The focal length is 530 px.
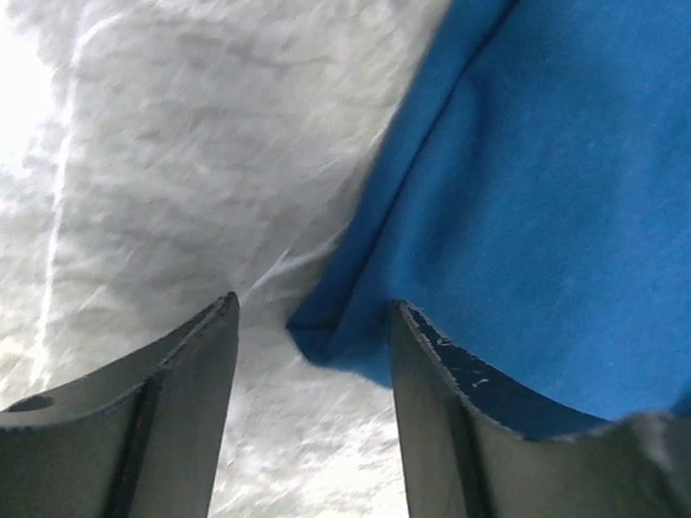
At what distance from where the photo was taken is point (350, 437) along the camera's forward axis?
19.8 cm

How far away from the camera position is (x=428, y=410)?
8.7cm

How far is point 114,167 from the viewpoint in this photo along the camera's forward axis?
12.2 centimetres

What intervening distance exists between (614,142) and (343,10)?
8.5 cm

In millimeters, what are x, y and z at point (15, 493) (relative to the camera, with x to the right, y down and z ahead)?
(-33, 23, 52)

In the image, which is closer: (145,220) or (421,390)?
(421,390)

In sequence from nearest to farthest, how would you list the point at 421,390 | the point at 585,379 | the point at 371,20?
the point at 421,390
the point at 371,20
the point at 585,379

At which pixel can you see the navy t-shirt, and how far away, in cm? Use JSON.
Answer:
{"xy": [578, 189], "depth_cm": 15.4}

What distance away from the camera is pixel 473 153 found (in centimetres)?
14.2

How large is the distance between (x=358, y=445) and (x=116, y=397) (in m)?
0.140

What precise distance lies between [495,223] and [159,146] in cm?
9.2

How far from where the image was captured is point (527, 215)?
0.499ft

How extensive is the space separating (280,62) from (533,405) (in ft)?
0.304

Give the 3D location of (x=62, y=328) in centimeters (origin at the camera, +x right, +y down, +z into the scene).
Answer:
(-7.5, 1.8, 13.7)

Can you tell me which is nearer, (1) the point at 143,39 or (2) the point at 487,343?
(1) the point at 143,39

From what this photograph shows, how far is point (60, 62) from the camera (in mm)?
108

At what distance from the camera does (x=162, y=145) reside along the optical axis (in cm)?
12.4

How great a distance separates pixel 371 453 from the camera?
0.681 feet
